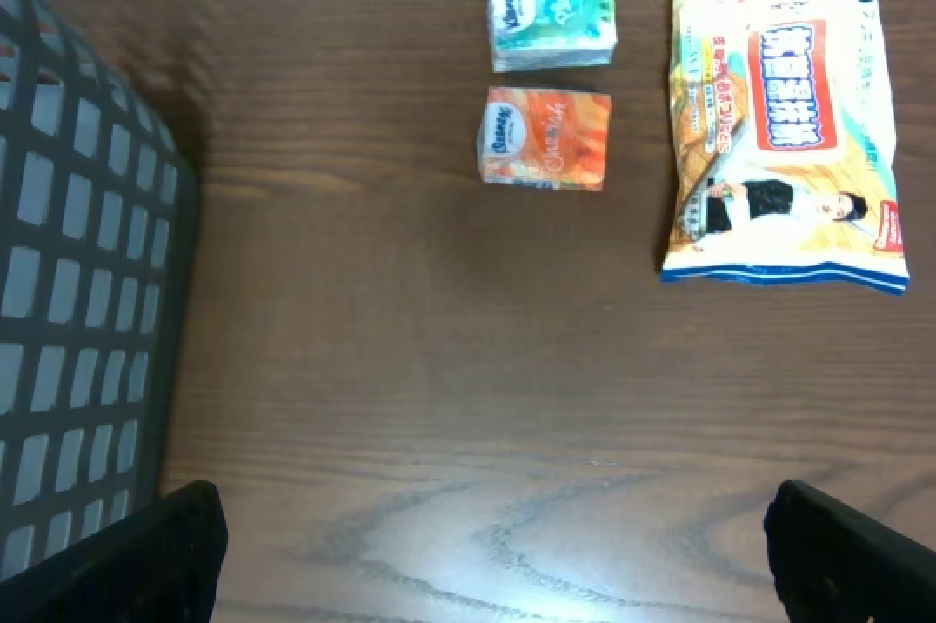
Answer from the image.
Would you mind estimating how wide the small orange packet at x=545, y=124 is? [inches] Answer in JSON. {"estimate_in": 2.9}
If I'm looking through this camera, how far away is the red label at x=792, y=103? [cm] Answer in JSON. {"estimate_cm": 31.4}
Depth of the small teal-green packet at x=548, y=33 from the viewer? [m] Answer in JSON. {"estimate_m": 0.333}
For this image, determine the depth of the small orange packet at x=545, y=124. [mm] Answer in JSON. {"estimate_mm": 328}
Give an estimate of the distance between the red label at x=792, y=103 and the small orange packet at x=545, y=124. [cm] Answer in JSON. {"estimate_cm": 13.8}
